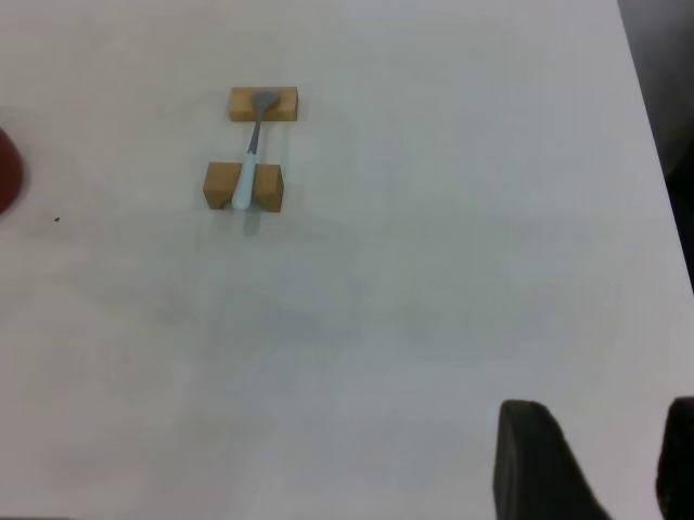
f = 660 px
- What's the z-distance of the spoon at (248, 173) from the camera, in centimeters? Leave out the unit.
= 54.2
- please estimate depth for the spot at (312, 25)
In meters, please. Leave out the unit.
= 0.680
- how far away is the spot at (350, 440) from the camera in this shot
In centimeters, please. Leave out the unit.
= 46.7
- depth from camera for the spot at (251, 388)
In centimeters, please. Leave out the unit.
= 48.9
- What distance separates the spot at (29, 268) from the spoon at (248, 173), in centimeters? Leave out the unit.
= 19.7
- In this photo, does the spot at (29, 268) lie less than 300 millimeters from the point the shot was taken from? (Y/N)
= N
